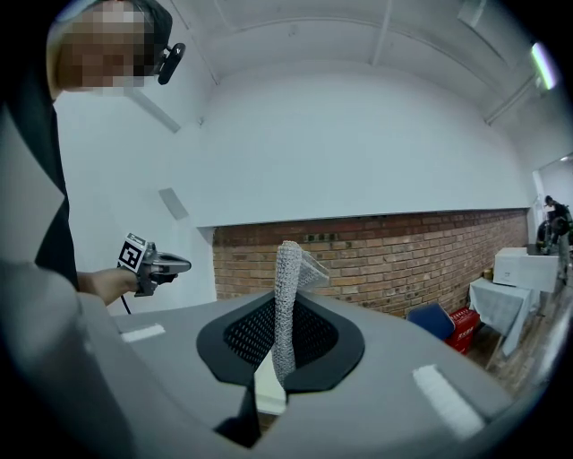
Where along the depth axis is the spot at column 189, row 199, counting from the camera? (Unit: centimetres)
77.8 cm from the camera.
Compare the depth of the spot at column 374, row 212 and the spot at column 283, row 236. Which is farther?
The spot at column 283, row 236 is further.
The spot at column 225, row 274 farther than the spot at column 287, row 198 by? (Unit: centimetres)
That's about 17.5 cm.
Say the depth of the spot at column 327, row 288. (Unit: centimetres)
80.5 cm.
